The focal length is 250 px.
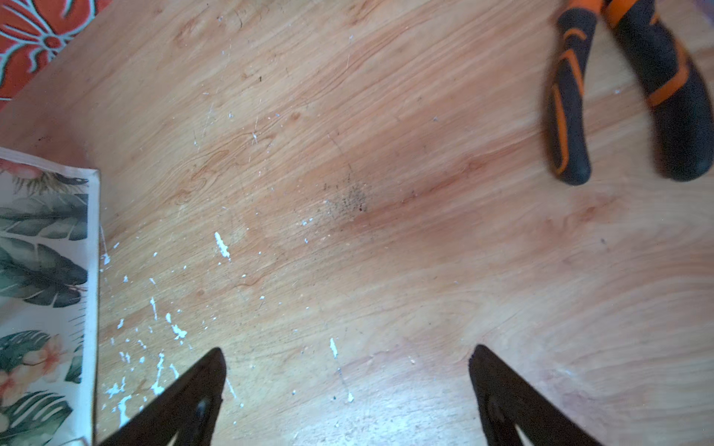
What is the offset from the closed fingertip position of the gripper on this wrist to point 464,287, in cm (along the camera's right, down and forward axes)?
(7.9, -0.6, 7.6)

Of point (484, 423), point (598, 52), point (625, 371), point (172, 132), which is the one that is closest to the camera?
point (484, 423)

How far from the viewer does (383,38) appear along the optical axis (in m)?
0.218

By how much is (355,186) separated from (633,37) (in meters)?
0.191

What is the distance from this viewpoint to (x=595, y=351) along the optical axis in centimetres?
14.5

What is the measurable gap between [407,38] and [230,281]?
0.256m

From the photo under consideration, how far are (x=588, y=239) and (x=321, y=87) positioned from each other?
22.8 centimetres

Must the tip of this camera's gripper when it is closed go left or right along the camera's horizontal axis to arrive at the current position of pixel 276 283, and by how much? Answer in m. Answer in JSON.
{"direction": "left", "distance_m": 0.065}

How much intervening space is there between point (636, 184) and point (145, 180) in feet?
1.442

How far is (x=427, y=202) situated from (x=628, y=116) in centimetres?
12.9

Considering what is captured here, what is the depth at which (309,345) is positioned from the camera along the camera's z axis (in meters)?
0.202

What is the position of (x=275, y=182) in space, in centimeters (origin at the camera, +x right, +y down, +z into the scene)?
(-6.9, -3.1, 23.4)

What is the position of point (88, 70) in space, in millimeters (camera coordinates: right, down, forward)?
(-397, -209, 380)

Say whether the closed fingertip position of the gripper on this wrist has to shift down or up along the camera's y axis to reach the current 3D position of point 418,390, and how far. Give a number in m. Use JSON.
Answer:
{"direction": "down", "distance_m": 0.060}

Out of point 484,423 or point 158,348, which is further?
point 158,348

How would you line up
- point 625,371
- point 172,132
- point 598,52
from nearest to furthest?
point 625,371, point 598,52, point 172,132

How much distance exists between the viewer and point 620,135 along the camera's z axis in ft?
0.507

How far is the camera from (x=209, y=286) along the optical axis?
24.3 centimetres

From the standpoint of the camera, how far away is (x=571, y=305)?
151 mm

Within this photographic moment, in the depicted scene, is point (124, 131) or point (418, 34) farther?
point (124, 131)

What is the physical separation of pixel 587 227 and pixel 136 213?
16.55 inches

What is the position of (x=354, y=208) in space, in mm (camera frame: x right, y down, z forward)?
(4, -7, 205)

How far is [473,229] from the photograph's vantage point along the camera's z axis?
0.572 ft

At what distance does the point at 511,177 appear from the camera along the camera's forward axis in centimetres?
17.1

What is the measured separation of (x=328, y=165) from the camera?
218 millimetres

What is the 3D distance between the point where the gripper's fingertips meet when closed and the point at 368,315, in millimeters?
97

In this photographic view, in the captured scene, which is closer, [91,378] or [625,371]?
[625,371]
